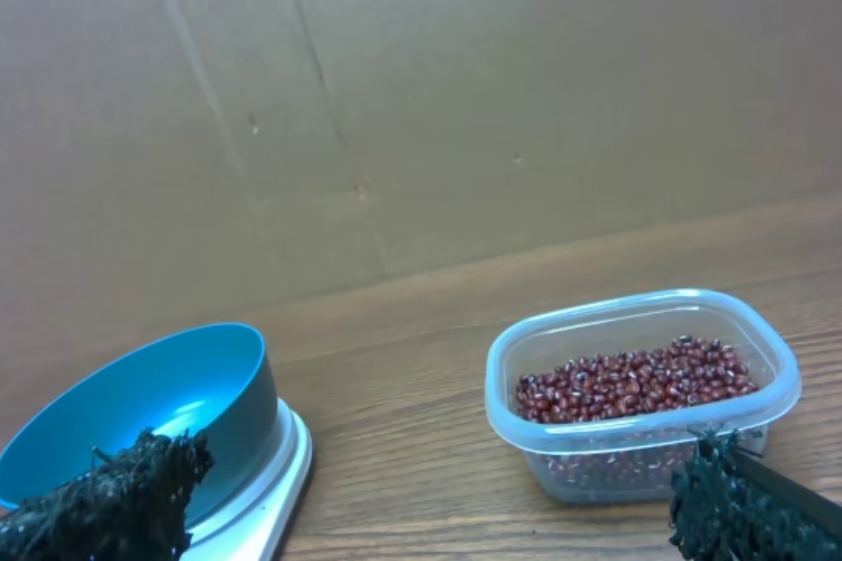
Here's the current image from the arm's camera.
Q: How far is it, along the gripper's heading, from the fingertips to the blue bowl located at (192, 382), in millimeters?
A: ~259 mm
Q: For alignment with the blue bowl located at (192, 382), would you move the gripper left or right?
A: Left
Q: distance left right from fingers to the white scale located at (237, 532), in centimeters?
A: 12.7 cm left
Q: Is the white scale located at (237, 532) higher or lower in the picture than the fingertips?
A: Lower
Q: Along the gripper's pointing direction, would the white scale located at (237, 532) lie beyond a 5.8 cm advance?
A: Yes
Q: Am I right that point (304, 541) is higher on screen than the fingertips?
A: No
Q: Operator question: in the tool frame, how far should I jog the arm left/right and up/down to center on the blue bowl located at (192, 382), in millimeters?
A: 203 mm left; 172 mm down
